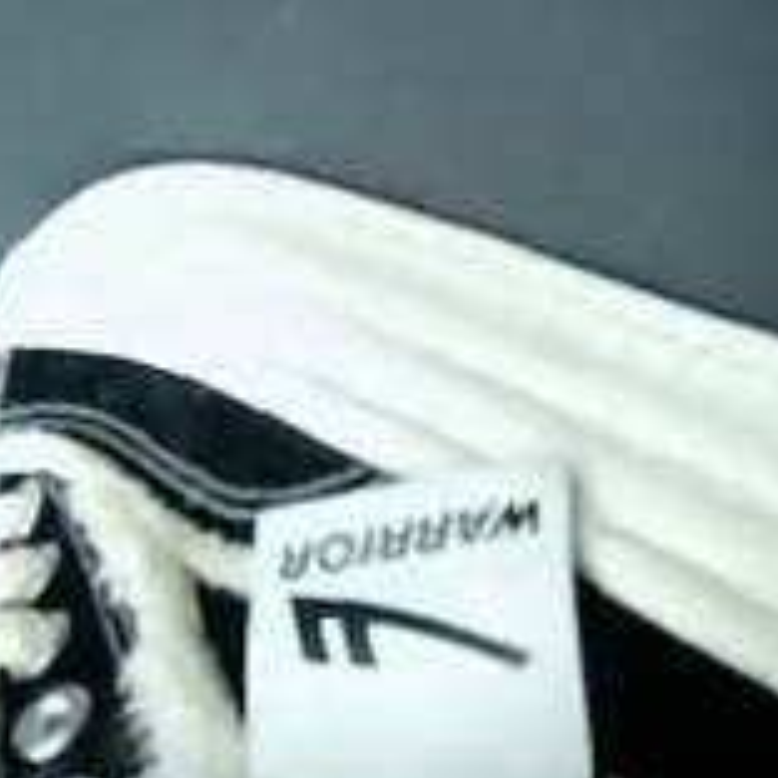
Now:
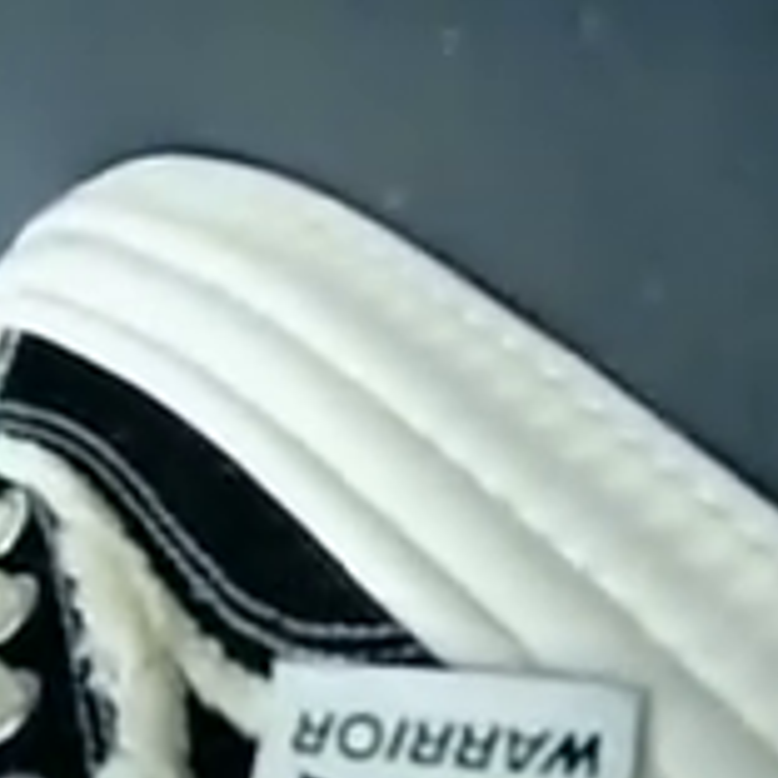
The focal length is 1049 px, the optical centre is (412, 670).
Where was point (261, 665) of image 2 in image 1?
[250, 533]
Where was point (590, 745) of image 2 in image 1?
[530, 507]
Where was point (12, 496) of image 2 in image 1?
[26, 484]
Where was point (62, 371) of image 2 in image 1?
[50, 367]
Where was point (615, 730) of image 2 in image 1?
[550, 491]
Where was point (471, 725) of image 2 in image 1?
[426, 518]
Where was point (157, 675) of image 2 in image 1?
[165, 573]
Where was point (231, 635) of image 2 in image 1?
[226, 523]
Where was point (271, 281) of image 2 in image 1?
[213, 238]
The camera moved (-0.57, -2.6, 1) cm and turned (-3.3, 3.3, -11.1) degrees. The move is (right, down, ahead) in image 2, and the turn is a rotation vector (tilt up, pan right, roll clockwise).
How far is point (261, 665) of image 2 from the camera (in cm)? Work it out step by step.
In image 1: (250, 533)
Lens distortion: small
Corrected for the turn = (250, 533) rotated by (3.3, -3.3, 11.1) degrees = (222, 434)
Shift in y = 434 - 665 = -231 px
Pixels from centre = 434 - 670 = -236 px
Depth = (focal length × move down - pixels from centre × move ahead) / shift = (1049 × (-2.6) - (-236) × 1) / (-231) = (-2727.4 - (-236)) / (-231) = -2491.4 / (-231) = 10.8 cm
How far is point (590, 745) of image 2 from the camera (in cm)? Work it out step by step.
In image 1: (530, 507)
Lens distortion: small
Corrected for the turn = (530, 507) rotated by (3.3, -3.3, 11.1) degrees = (505, 466)
Shift in y = 466 - 745 = -279 px
Pixels from centre = 466 - 670 = -204 px
Depth = (focal length × move down - pixels from centre × move ahead) / shift = (1049 × (-2.6) - (-204) × 1) / (-279) = (-2727.4 - (-204)) / (-279) = -2523.4 / (-279) = 9.0 cm
